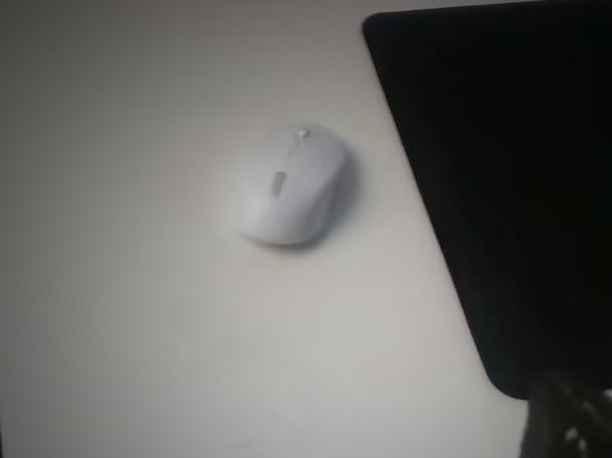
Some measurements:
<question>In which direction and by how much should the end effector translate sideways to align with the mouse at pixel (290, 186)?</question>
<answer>43mm right or so.</answer>
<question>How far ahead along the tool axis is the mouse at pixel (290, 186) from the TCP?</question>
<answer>The mouse at pixel (290, 186): 305mm.</answer>
